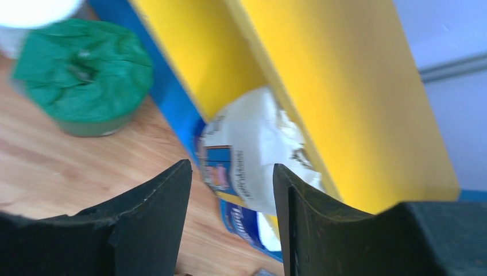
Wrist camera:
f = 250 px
Operator: Is the separation between the green roll and the tool tip below 0.1 m?
[1] No [2] Yes
Robot: 1
